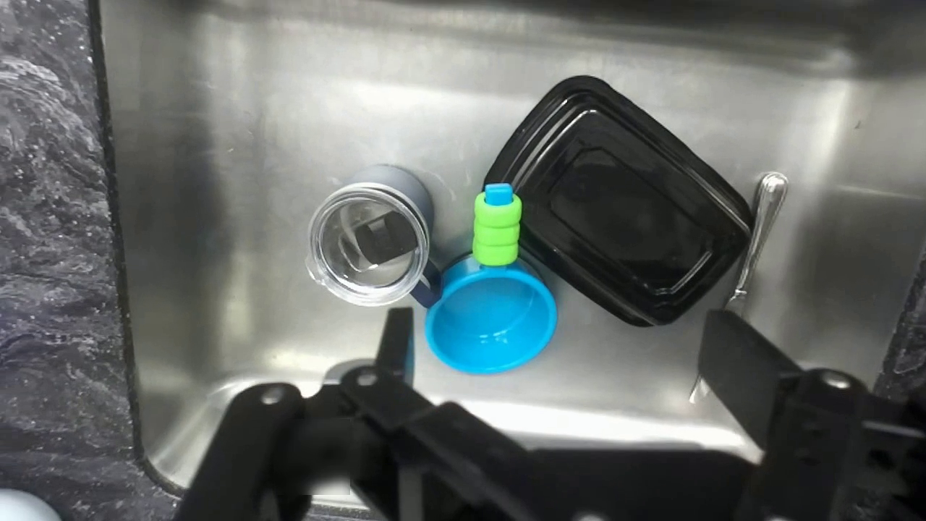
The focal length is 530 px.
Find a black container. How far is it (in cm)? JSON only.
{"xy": [622, 202], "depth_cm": 43.1}
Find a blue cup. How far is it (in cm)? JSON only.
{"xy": [492, 319], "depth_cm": 51.7}
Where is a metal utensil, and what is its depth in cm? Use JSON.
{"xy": [759, 224], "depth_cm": 45.9}
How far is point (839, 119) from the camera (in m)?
0.417
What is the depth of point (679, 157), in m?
0.420
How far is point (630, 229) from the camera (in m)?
0.438
